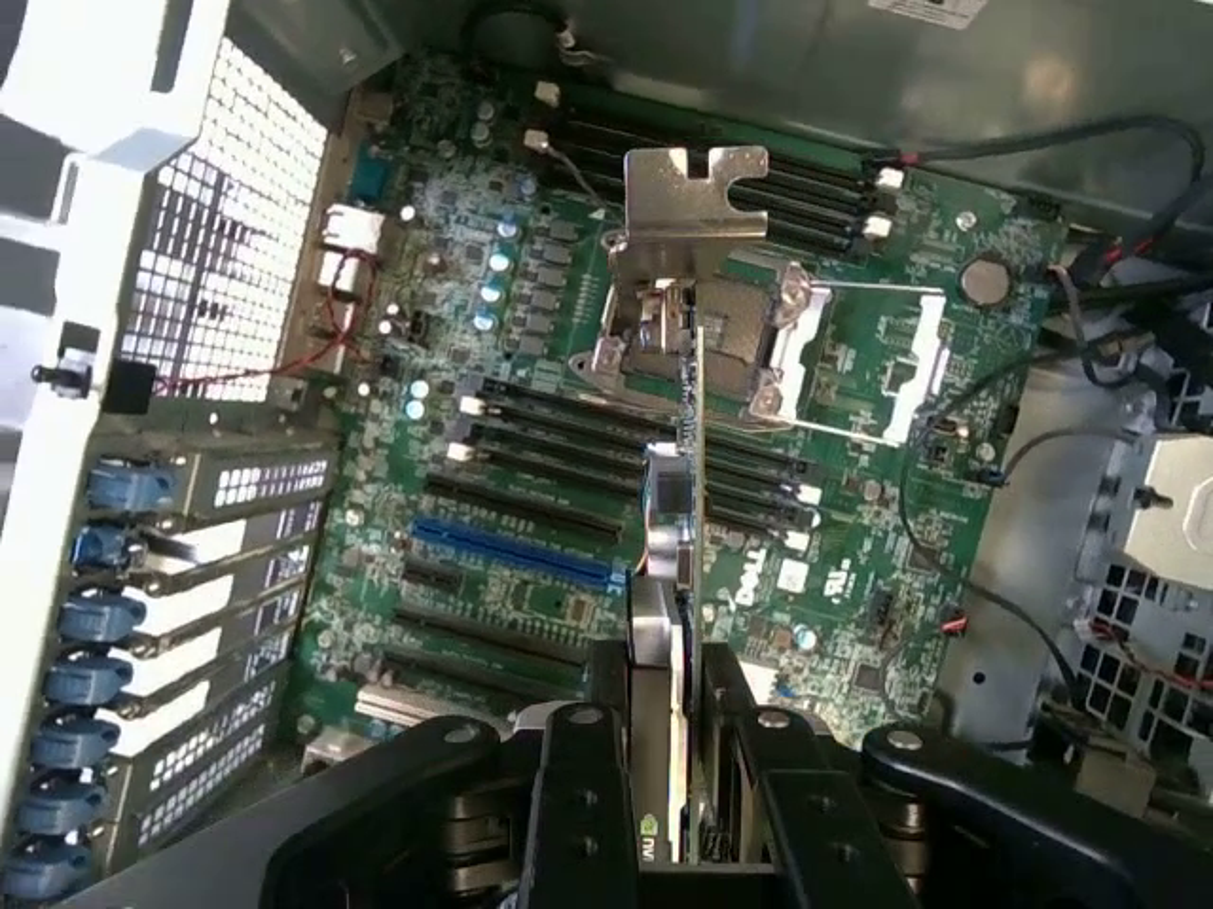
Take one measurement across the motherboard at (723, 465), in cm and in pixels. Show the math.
Actual size: about 29.3 cm
Endpoints: (331, 388), (984, 517)
Size in the image = sqrt((984 - 331)^2 + (517 - 388)^2) = 666 px
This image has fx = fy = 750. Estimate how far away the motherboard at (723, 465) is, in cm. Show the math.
Distance = focal length * actual size / size in the image = 750 * 29.3 / 666 = 33.0 cm
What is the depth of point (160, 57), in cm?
19.7
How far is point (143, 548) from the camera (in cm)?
22.9
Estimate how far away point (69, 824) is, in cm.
22.2
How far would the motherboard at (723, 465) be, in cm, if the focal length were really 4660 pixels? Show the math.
Distance = focal length * actual size / size in the image = 4660 * 29.3 / 666 = 205.0 cm
